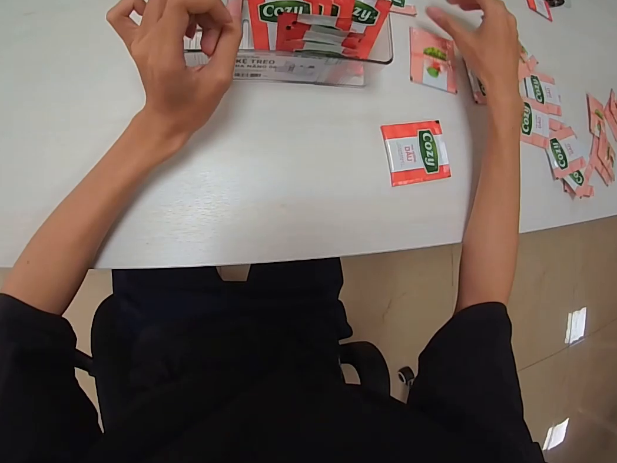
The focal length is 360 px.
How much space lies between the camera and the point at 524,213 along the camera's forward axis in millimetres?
436

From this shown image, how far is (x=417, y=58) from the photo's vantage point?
37.5cm

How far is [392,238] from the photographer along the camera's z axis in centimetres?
37.1

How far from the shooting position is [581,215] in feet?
1.484

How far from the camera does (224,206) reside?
13.03 inches

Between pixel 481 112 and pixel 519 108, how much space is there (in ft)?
0.235

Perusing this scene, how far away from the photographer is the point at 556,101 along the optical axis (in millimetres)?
427

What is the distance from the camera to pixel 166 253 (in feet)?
1.053

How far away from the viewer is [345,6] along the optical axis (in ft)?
0.921

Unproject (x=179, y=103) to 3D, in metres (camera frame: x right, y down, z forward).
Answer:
(-0.092, -0.091, 0.237)

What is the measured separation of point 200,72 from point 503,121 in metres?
0.295

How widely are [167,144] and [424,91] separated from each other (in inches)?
11.35

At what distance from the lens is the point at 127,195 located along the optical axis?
0.280 m

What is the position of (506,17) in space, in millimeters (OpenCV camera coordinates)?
(220, -220, 296)

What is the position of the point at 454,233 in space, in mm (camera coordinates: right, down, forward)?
(166, 4, 390)
